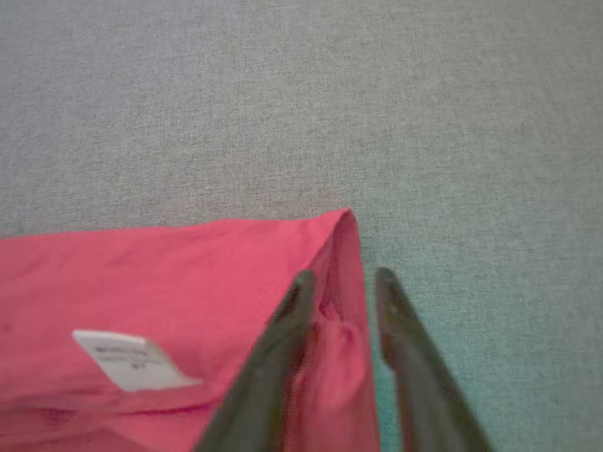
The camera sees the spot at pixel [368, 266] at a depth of 14 centimeters.
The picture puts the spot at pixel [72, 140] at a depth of 20 centimeters.
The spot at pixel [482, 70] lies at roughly 17 centimeters from the camera.
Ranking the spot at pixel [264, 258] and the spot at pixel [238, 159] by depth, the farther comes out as the spot at pixel [238, 159].
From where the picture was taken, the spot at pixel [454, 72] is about 17 centimeters away.
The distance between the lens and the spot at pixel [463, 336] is 13 centimeters.
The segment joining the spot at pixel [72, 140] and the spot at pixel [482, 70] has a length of 24 centimeters.
